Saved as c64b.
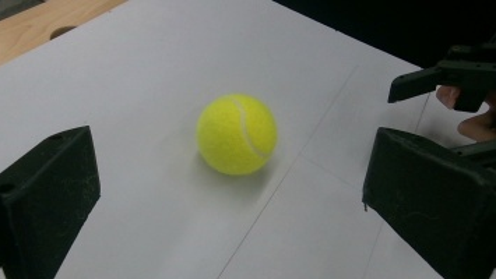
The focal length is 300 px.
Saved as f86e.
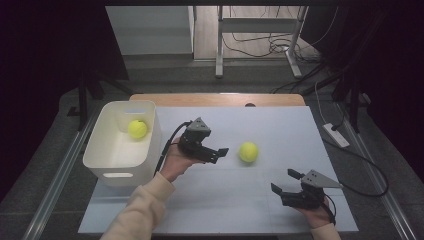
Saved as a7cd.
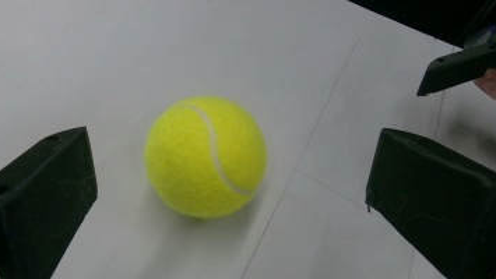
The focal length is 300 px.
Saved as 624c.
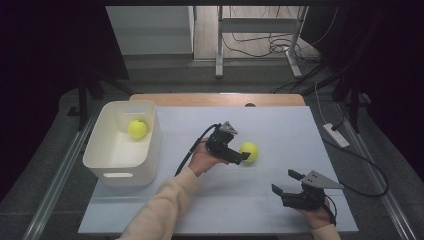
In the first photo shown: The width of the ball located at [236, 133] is 0.06 m.
